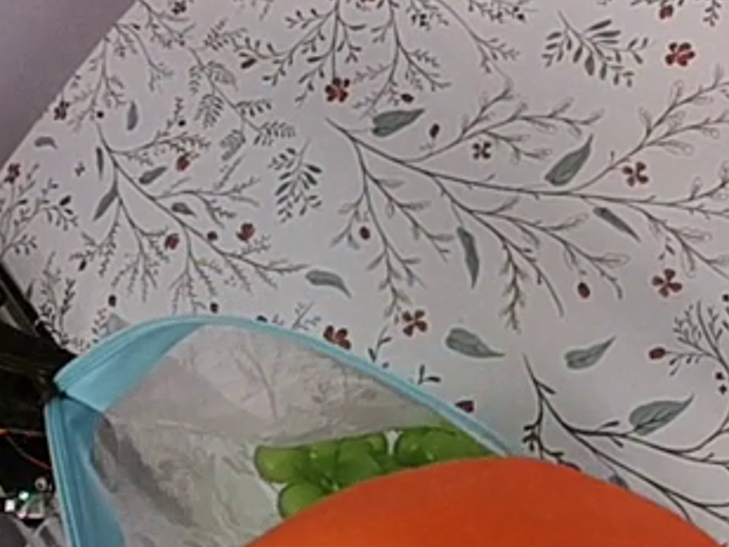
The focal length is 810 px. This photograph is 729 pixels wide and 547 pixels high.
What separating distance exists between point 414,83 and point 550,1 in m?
0.10

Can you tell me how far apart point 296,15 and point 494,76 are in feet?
0.52

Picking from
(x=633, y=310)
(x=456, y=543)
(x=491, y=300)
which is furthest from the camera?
(x=491, y=300)

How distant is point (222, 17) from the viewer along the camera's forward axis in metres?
0.56

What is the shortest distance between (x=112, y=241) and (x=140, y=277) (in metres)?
0.04

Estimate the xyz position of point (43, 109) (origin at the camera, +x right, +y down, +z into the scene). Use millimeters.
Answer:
(-285, -147, 669)

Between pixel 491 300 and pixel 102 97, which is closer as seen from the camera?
pixel 491 300

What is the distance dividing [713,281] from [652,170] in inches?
2.71

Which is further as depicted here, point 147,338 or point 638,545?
point 147,338

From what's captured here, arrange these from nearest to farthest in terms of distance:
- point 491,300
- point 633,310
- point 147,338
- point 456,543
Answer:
point 456,543, point 147,338, point 633,310, point 491,300

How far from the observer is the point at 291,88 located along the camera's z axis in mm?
513

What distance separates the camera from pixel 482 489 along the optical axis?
0.249 feet

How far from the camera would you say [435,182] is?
44.7 centimetres

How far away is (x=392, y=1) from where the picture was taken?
506 mm

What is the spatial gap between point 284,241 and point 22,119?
13.26 inches

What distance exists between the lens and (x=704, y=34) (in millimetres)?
411

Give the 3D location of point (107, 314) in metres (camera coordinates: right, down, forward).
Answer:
(-0.171, 0.025, 0.516)

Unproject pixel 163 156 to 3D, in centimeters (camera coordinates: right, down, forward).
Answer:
(-13.8, -8.1, 54.0)

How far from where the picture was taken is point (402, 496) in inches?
3.03

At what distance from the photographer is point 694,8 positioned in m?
0.42

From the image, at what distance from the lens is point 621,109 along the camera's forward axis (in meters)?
0.42

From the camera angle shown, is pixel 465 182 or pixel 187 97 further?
pixel 187 97

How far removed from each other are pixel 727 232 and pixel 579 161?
0.290 ft
